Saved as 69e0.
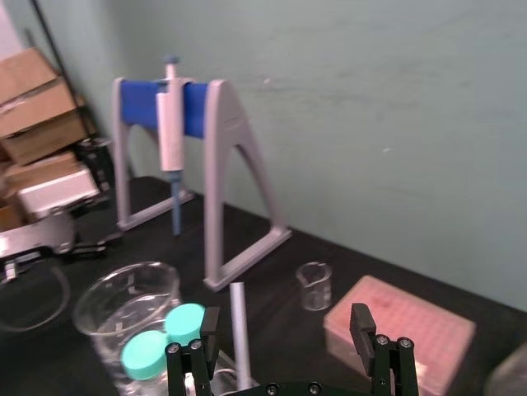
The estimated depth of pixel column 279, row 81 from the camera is 78.6 cm.
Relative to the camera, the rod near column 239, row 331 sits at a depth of 22.0 cm.
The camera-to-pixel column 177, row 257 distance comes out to 54.9 cm.
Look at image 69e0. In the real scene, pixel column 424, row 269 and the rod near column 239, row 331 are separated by 65.5 cm, point to point.
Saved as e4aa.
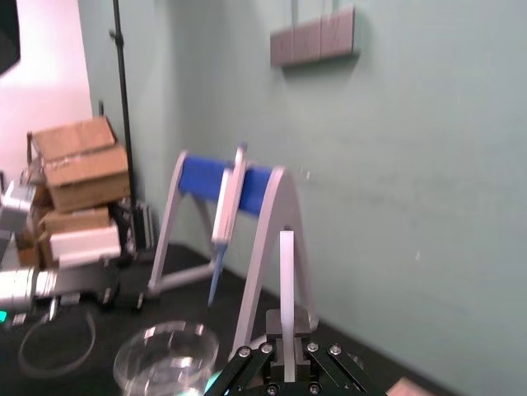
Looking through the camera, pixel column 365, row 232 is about 77.8 cm away.
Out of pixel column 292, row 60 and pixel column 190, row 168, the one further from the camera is pixel column 292, row 60.
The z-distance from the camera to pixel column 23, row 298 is 38.7 cm.
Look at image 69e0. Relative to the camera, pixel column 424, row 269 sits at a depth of 74.7 cm.
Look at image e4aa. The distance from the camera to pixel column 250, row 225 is 110.3 cm.
